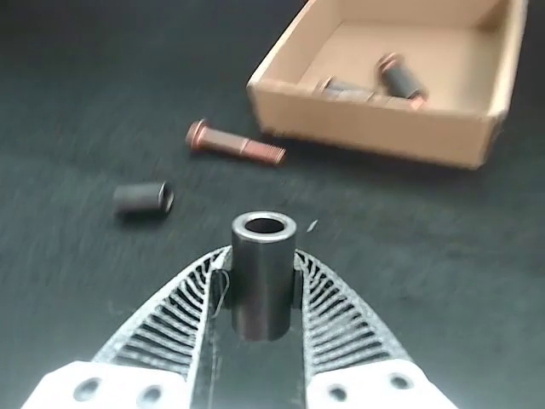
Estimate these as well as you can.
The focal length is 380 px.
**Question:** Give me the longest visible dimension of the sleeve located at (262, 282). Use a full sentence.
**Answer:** A ruler laid along the sleeve located at (262, 282) would read about 4.2 cm.

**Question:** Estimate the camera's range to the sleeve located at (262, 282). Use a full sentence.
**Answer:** The camera sees the sleeve located at (262, 282) at a depth of 11.5 cm.

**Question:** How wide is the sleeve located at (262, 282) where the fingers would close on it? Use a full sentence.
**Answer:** The physical width of the sleeve located at (262, 282) comes out to 2.0 cm.

